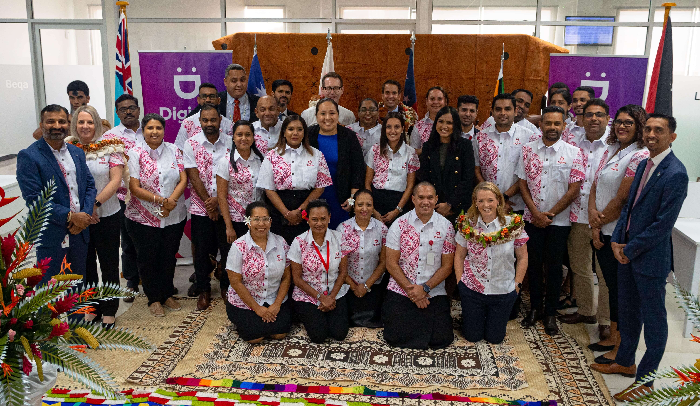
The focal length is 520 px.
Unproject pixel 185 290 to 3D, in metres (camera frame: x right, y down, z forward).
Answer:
(-1.60, 0.85, 5.07)

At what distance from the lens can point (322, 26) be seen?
8172 mm

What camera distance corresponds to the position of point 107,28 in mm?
8211

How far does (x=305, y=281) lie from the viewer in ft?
13.4

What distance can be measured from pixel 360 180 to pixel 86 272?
2292mm

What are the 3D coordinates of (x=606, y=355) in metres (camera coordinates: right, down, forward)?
(1.81, 1.07, 3.68)

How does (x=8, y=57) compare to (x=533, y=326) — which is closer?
(x=533, y=326)

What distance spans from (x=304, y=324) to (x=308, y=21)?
5563 mm

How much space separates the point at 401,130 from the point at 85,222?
2.53 m

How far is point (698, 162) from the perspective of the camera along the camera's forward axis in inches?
316

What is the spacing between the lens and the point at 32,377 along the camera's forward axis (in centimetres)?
182

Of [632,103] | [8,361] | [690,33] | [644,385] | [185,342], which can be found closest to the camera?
[8,361]

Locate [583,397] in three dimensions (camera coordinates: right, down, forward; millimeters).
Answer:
(1453, 1208, 3250)

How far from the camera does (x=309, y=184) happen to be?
4.28 m

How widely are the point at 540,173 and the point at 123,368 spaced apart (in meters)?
3.38

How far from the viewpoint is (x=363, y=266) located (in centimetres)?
427

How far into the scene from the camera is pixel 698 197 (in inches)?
187

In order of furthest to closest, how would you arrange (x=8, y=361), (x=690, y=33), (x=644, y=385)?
(x=690, y=33) → (x=644, y=385) → (x=8, y=361)

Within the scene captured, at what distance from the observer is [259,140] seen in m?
4.60

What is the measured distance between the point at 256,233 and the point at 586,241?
2.59m

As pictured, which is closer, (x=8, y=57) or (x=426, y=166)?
(x=426, y=166)

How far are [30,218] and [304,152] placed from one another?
252cm

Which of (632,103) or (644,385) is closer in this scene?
(644,385)
